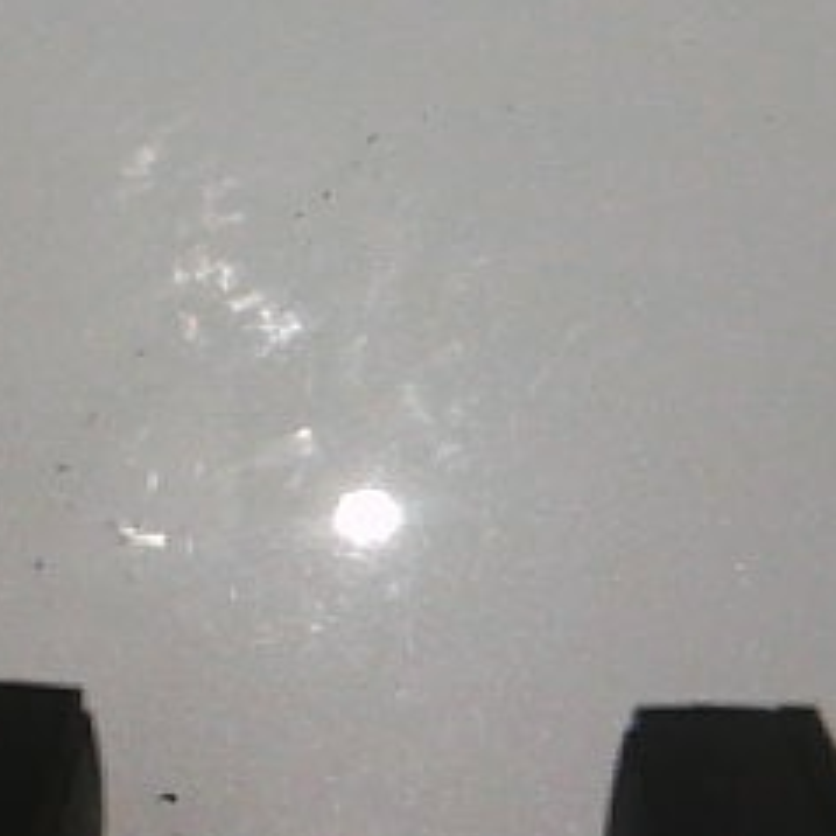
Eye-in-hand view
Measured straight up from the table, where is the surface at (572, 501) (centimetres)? 0 cm
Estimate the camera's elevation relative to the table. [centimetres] 27 cm
